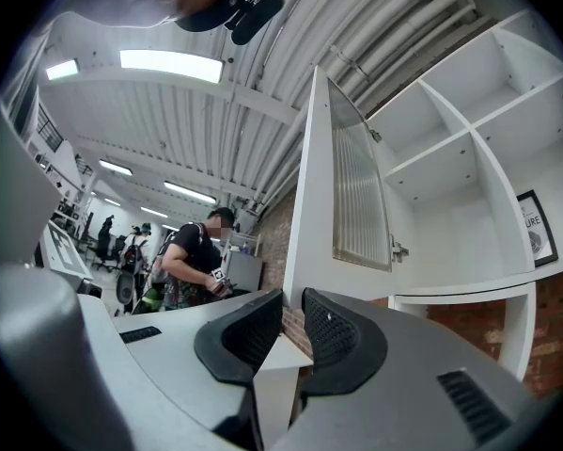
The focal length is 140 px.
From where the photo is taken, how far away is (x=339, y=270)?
0.443ft

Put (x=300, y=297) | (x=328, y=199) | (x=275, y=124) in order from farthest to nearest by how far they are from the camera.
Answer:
(x=275, y=124) > (x=328, y=199) > (x=300, y=297)

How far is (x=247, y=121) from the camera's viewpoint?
5.002 ft

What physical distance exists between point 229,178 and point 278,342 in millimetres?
2766

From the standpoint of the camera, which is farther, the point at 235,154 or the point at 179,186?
the point at 179,186

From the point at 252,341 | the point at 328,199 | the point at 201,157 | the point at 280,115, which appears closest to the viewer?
the point at 252,341

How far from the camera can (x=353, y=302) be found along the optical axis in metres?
0.08

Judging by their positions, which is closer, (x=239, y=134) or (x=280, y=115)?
(x=280, y=115)

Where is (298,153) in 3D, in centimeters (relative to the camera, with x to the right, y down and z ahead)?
(17.5, -77.7, 140.3)

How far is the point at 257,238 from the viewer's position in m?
2.95

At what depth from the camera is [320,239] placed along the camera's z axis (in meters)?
0.13

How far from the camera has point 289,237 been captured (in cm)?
166.5

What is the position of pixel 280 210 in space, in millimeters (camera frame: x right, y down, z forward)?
(-16, -244, 2281)

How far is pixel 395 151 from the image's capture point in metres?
0.50

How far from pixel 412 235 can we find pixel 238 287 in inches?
81.57

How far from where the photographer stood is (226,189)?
2.83m

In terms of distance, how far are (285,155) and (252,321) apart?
1935mm

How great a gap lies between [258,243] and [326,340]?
2831mm

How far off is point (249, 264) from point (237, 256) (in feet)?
0.70

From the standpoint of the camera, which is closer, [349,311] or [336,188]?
[349,311]

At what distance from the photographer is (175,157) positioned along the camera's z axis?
7.513 feet

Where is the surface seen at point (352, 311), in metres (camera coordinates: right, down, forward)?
(0.040, 0.049, 0.069)
